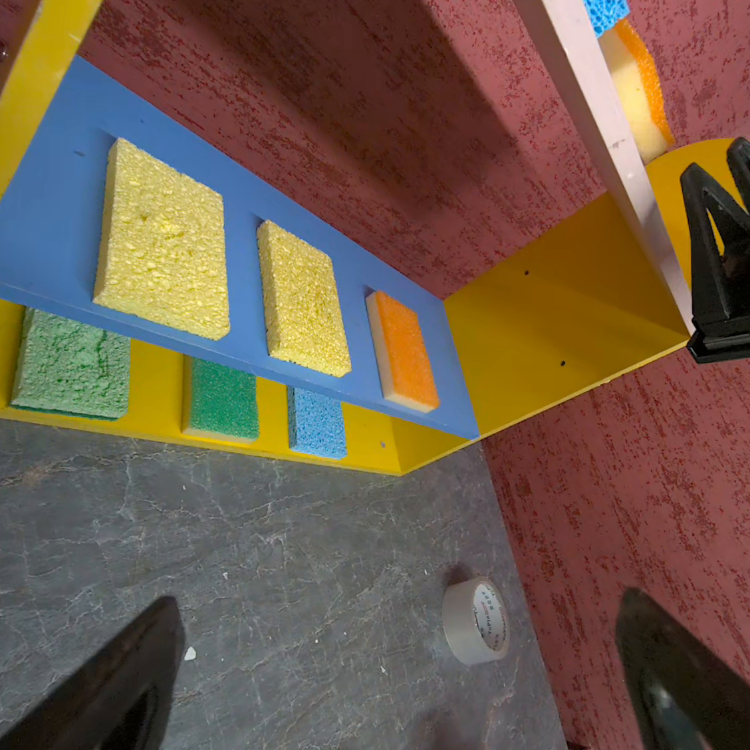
What horizontal direction, left or right, takes the yellow sponge at (163, 259) to the blue sponge at (318, 437) in this picture?

right

In the image, does the tape roll appear up or down from the yellow sponge at (163, 259)?

down

From what you can see, is the yellow sponge at (163, 259) too wide to fit between fingers opened to 5.9 centimeters?

yes

The tape roll won't move. To reach it, does the green sponge at (74, 359) go up or down in the image?

down

